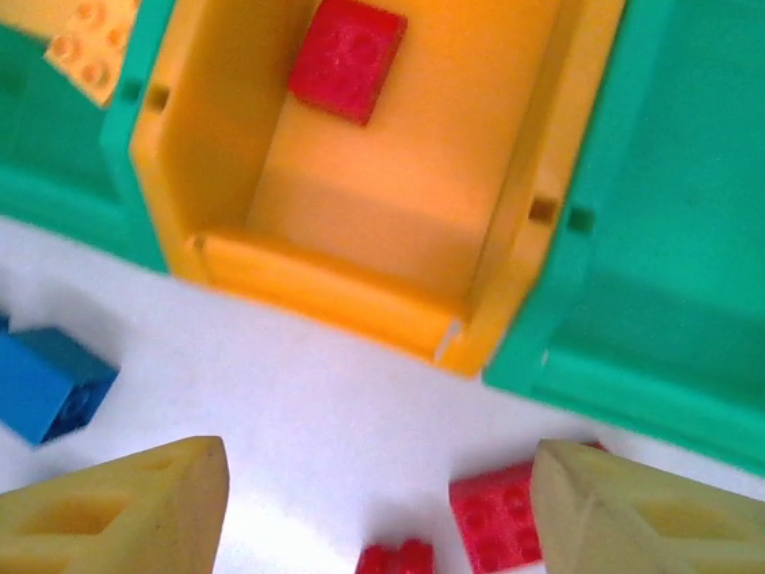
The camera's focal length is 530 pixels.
The breadth of the red lego at pixel (354, 37) is about 3 cm.
